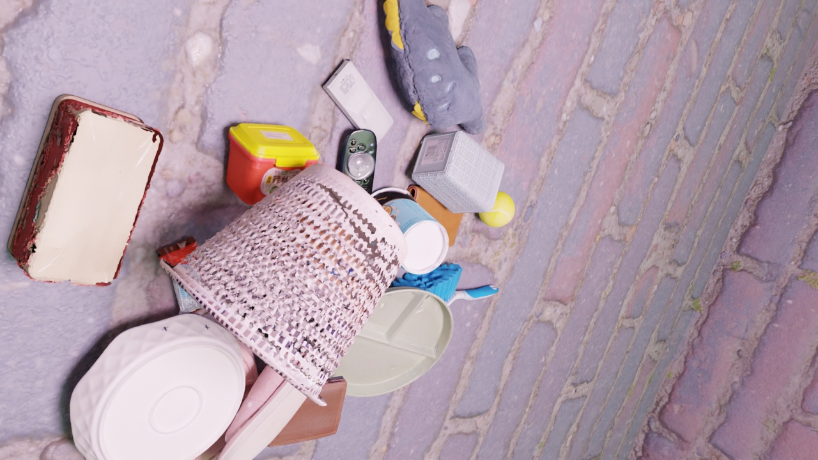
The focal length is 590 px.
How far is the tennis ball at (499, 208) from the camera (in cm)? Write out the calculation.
Opposite edges: (511, 197), (486, 225)
Physical size ≈ 6.6 cm
Apparent size = √((511 - 486)² + (225 - 197)²) = 38 px
Depth = focal length × physical size / apparent size = 590 × 6.6 / 38 = 102.5 cm
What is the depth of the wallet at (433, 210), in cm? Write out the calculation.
Opposite edges: (409, 185), (453, 244)
Physical size ≈ 12.1 cm
Apparent size = √((453 - 409)² + (244 - 185)²) = 74 px
Depth = focal length × physical size / apparent size = 590 × 12.1 / 74 = 96.5 cm
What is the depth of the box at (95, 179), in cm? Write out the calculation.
Opposite edges: (112, 108), (53, 283)
Physical size ≈ 17.5 cm
Apparent size = √((112 - 53)² + (283 - 108)²) = 185 px
Depth = focal length × physical size / apparent size = 590 × 17.5 / 185 = 55.8 cm
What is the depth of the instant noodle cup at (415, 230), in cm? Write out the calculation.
Opposite edges: (391, 187), (426, 273)
Physical size ≈ 13.4 cm
Apparent size = √((426 - 391)² + (273 - 187)²) = 93 px
Depth = focal length × physical size / apparent size = 590 × 13.4 / 93 = 85.0 cm
